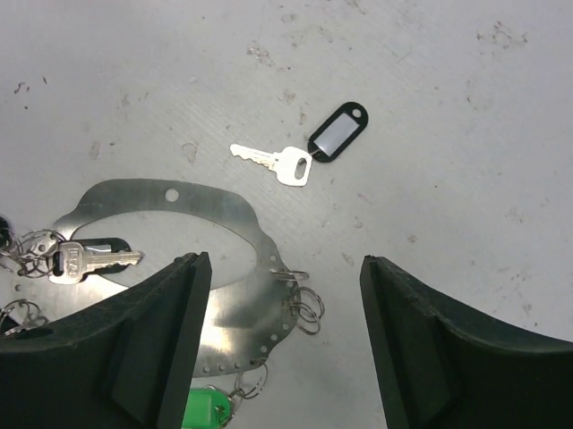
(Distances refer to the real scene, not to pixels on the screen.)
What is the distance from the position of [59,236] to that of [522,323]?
300 millimetres

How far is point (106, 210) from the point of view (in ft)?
0.795

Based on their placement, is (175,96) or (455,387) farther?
(175,96)

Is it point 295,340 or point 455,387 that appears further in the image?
point 295,340

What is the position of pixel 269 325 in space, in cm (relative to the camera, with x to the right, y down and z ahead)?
(-1.1, 6.9, 24.2)

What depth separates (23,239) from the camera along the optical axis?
0.238 m

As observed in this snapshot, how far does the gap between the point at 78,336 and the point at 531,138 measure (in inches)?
11.57

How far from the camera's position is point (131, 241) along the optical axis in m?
0.242

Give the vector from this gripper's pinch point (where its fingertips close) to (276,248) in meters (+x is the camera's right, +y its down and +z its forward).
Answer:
(-0.006, 0.004, 0.097)

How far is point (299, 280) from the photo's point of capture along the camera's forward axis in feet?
0.805

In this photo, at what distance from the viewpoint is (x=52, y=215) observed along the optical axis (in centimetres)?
24.0

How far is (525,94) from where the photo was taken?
267 millimetres

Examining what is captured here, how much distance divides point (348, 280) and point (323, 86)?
0.423 feet

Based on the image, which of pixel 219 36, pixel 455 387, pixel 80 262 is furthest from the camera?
pixel 219 36

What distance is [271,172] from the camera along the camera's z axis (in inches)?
9.88

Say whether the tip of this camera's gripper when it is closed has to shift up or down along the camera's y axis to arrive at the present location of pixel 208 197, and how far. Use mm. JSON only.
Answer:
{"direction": "up", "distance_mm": 29}

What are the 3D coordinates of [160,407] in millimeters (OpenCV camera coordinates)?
(-32, 49, 98)

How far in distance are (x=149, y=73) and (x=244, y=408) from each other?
22.0 cm

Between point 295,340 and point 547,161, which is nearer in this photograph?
point 295,340

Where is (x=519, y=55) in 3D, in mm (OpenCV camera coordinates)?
(166, -113, 270)

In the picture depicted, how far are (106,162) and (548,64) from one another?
0.310 metres

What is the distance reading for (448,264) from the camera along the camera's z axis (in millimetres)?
252

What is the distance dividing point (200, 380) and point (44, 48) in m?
0.233

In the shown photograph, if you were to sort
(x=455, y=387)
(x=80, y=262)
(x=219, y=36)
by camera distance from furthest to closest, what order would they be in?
(x=219, y=36), (x=80, y=262), (x=455, y=387)

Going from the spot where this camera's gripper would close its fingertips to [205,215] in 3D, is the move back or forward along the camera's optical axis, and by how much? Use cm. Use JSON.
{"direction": "forward", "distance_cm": 9.6}

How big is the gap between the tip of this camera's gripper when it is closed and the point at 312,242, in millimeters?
100

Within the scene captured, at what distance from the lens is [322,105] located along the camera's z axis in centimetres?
25.8
